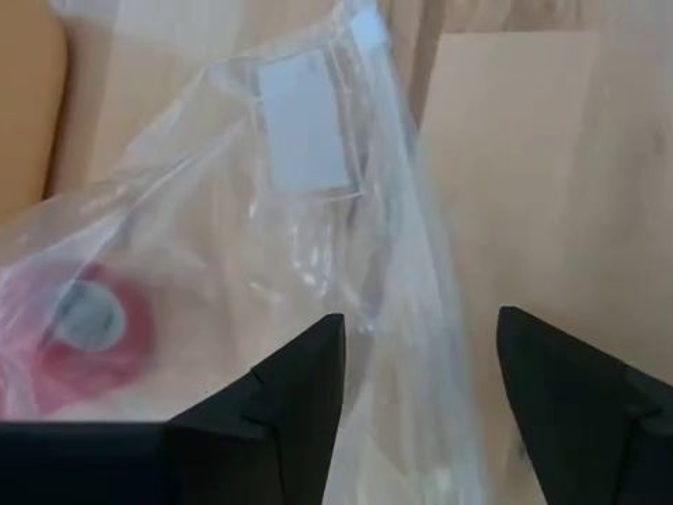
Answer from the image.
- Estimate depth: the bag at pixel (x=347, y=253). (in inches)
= 5.9
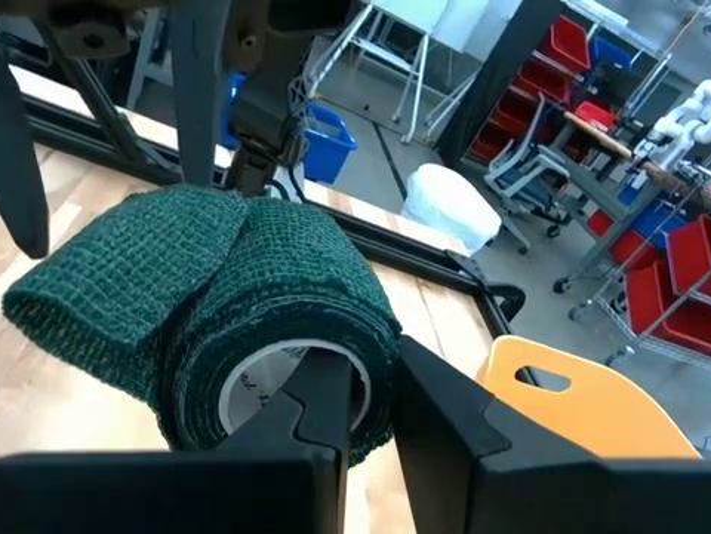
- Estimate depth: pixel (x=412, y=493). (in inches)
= 3.3
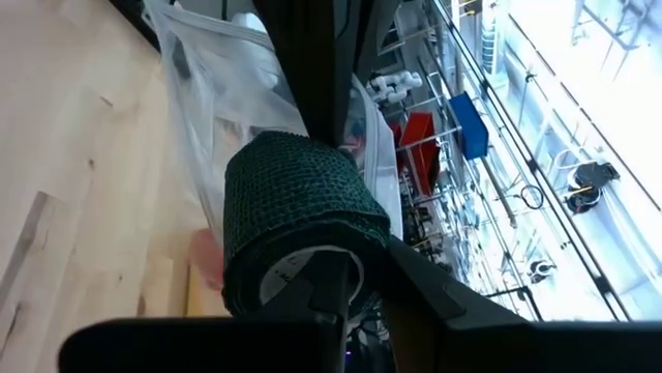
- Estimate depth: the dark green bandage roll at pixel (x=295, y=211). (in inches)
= 3.5
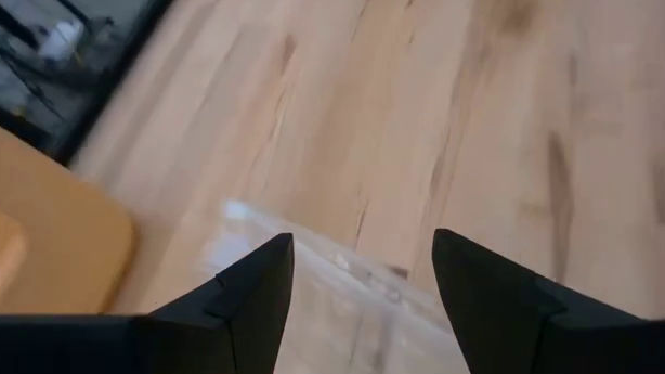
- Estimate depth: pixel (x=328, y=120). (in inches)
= 10.1
